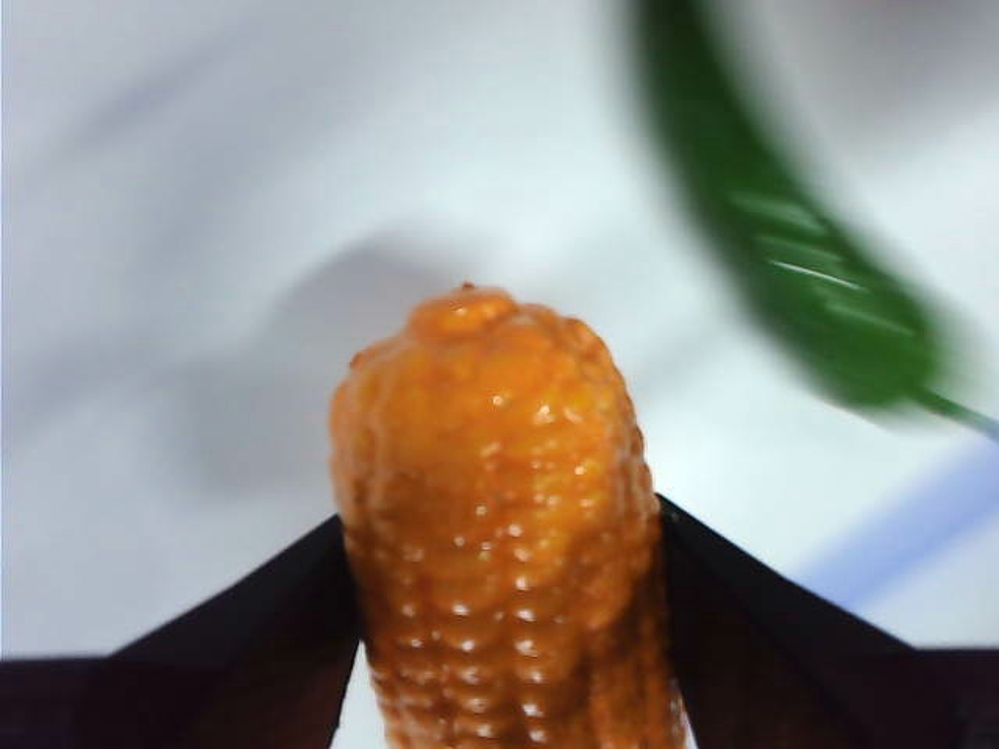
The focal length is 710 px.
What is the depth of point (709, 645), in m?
0.099
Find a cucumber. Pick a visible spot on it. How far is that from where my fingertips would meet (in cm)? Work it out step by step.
Where the fingertips would meet: pixel (511, 518), depth ≈ 13.3 cm
Cucumber: pixel (781, 234), depth ≈ 17.0 cm
Forward = object depth - fingertip depth = 17.0 - 13.3 = 3.7 cm
Right of the fingertips ≈ 6.5 cm
Down from the fingertips ≈ -6.1 cm
Distance = sqrt(forward^2 + right^2 + down^2) = sqrt(3.7^2 + 6.5^2 + (-6.1)^2) = 9.7 cm
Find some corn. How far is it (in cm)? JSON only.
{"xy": [497, 532], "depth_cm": 9.2}
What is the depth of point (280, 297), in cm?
16.4
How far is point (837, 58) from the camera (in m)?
0.169
